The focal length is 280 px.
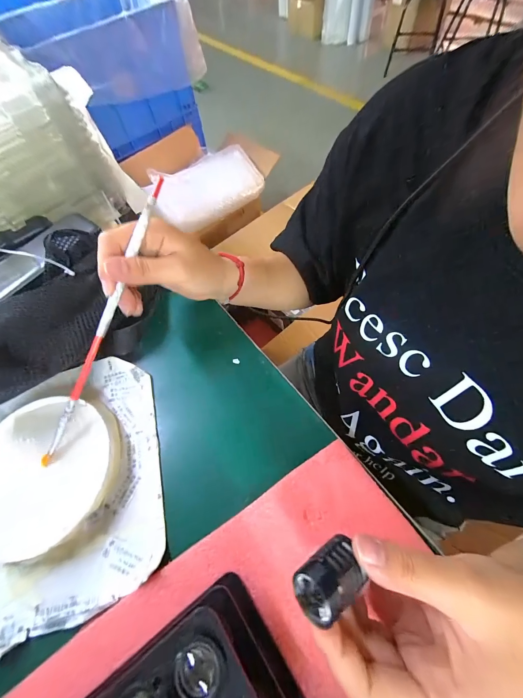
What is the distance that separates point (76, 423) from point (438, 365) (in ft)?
1.024

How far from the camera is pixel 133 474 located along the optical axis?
0.770 ft

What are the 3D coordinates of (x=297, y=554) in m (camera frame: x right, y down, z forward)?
(0.025, 0.145, 0.196)

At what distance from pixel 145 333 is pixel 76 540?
0.584 ft

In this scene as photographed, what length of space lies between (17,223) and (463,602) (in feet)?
1.633

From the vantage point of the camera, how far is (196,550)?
7.89 inches

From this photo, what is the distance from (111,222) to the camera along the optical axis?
391 mm

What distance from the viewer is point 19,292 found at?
0.898ft

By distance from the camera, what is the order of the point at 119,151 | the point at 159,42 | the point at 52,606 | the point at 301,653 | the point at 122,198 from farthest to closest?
the point at 119,151, the point at 159,42, the point at 122,198, the point at 52,606, the point at 301,653

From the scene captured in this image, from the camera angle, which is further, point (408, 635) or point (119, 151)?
point (119, 151)

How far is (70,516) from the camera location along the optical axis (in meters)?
0.209

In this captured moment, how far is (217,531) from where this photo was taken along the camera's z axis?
0.676 feet

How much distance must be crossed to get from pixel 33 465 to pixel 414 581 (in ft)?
0.926

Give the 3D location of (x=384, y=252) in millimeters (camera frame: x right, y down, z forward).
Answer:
(103, -81, 233)

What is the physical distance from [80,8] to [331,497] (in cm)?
174.3

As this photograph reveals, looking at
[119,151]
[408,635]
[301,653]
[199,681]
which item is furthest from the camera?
[119,151]

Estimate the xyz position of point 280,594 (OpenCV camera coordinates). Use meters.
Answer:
(0.013, 0.164, 0.186)

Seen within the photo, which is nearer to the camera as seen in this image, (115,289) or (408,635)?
(408,635)

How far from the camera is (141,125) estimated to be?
1013 mm

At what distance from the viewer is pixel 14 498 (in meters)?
0.222

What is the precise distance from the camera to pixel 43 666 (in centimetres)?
17.9

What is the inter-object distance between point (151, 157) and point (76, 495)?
1288 millimetres
